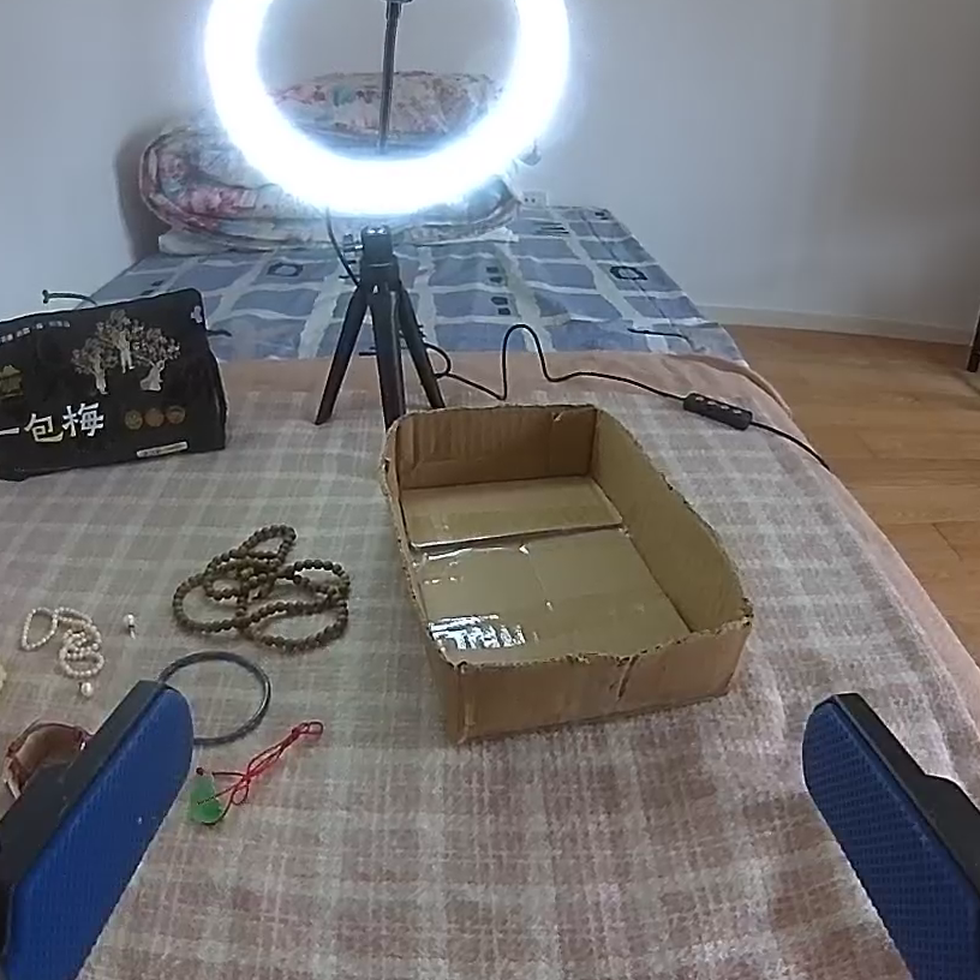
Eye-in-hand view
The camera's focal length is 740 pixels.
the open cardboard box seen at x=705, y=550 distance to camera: 43 centimeters
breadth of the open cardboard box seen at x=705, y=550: 19 centimeters
